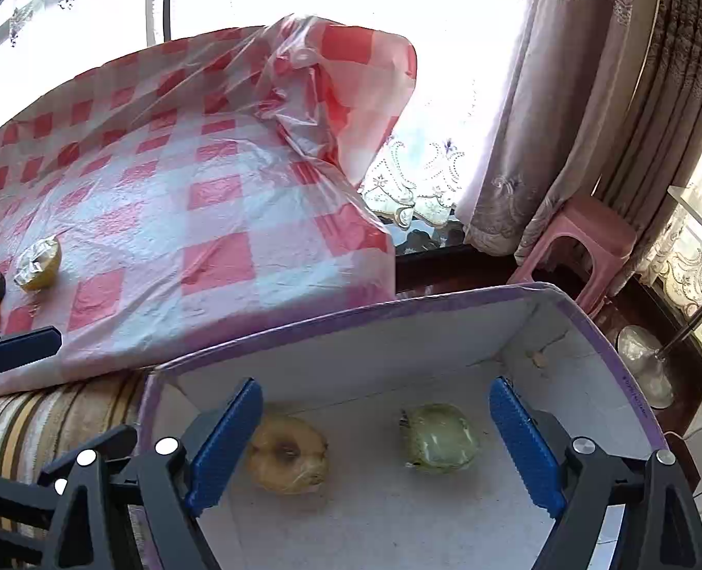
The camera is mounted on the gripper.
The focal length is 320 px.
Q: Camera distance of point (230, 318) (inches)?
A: 8
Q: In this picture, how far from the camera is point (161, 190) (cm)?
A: 30
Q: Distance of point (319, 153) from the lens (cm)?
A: 31
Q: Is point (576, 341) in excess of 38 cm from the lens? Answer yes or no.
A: No
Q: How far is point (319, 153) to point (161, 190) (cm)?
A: 18
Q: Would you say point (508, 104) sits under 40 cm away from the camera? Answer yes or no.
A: No
